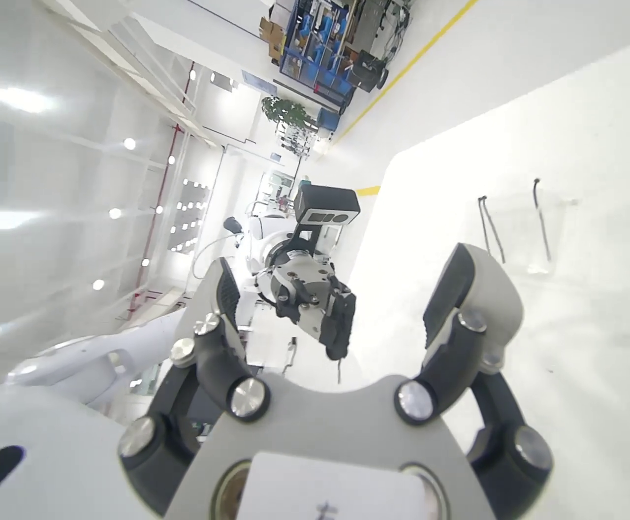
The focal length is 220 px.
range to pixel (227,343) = 0.08 m
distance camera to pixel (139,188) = 5.39 m
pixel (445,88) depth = 1.73 m
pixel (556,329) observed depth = 0.23 m
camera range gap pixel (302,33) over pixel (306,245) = 3.53 m
